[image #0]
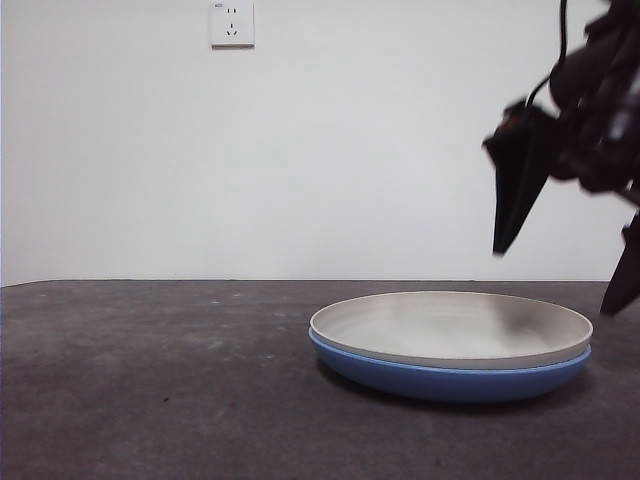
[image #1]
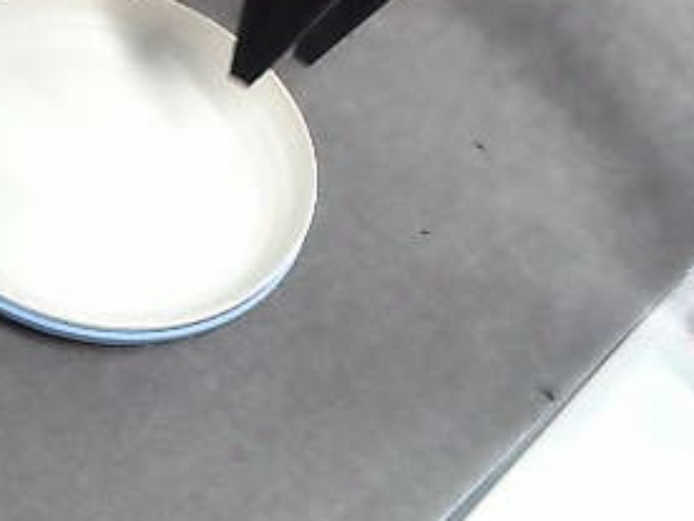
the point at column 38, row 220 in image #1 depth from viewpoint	51.4 centimeters
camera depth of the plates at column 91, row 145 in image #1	55.4 centimeters
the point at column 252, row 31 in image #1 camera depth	54.1 centimeters
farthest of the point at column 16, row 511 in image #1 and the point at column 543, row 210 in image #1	the point at column 543, row 210 in image #1
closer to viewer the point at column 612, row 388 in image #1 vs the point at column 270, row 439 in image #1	the point at column 270, row 439 in image #1
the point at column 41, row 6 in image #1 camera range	57.2 centimeters
